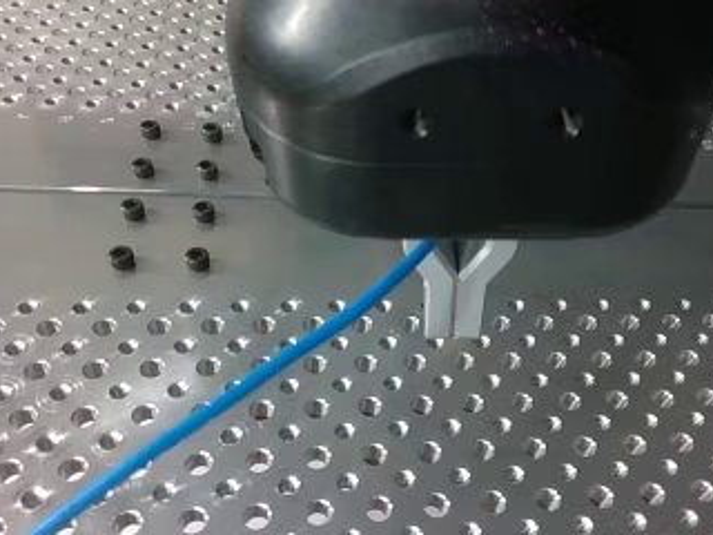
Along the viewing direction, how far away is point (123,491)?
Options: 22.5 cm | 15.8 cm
22.5 cm
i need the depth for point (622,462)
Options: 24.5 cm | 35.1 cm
24.5 cm
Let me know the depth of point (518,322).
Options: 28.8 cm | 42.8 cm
28.8 cm
